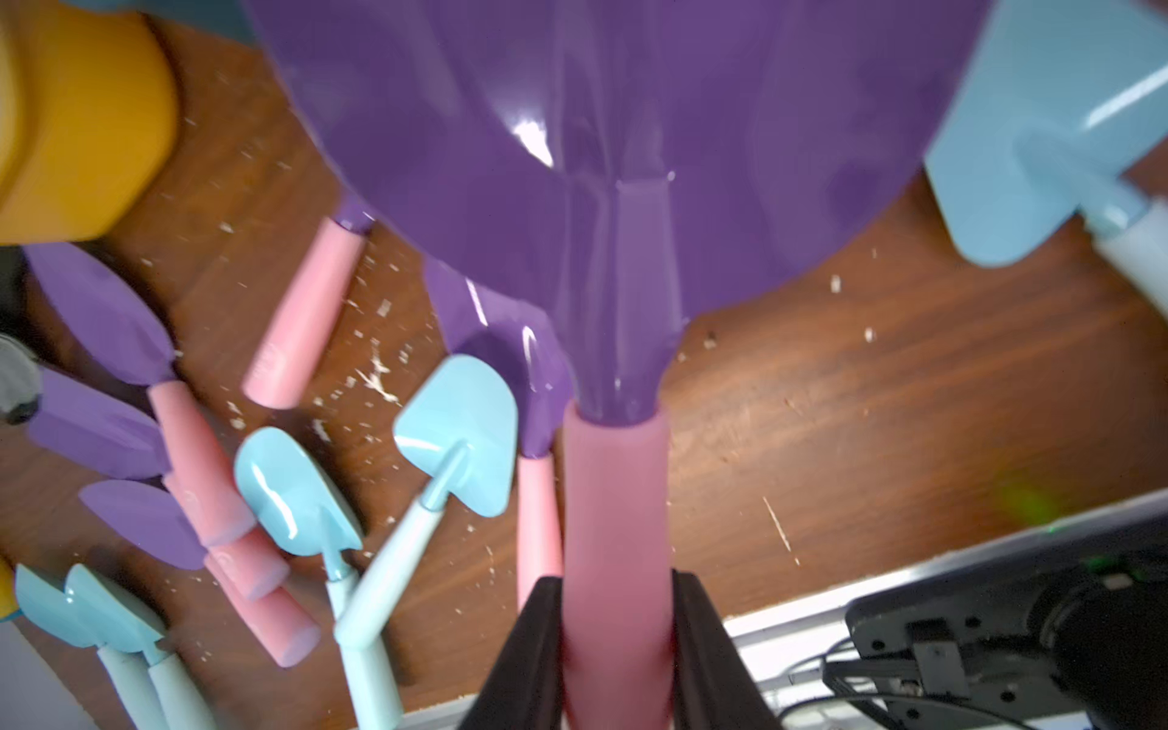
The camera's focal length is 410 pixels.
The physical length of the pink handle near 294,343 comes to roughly 4 inches.
